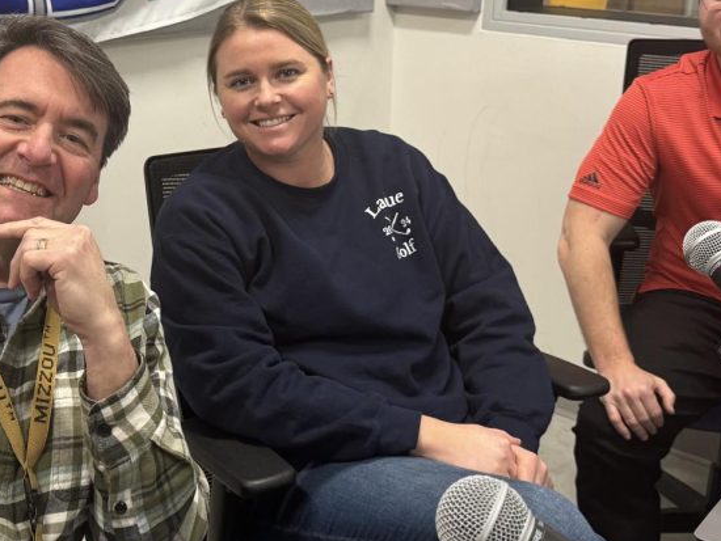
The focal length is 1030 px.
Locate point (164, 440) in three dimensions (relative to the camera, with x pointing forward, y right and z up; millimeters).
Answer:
(1274, -241, -207)

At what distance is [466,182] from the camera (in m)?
3.38

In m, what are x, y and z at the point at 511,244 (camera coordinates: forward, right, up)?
(3.33, 0.48, 0.09)

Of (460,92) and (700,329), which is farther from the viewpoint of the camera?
(460,92)

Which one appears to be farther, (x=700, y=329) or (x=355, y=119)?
(x=355, y=119)

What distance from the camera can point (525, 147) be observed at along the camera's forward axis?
10.5 feet

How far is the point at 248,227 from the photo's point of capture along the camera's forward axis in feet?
5.29

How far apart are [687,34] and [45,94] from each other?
2.15m

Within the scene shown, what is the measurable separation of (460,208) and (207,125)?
3.73 feet

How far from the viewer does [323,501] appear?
4.75ft

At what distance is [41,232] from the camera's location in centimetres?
116

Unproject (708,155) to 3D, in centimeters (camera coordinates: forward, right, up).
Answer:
(217, 72, 24)

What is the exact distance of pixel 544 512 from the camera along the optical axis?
1379 millimetres

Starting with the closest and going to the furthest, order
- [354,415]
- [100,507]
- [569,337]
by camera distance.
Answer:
1. [100,507]
2. [354,415]
3. [569,337]

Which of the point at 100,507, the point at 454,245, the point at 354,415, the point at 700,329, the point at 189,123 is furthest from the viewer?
the point at 189,123

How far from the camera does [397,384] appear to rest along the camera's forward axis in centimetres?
168

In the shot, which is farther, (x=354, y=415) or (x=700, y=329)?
(x=700, y=329)

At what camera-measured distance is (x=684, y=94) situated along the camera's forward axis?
2193mm

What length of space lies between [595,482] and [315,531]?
0.77 meters

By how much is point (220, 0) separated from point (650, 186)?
121 centimetres

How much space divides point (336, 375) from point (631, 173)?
897 millimetres

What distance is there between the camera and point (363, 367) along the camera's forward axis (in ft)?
5.43

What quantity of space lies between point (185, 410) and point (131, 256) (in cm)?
118
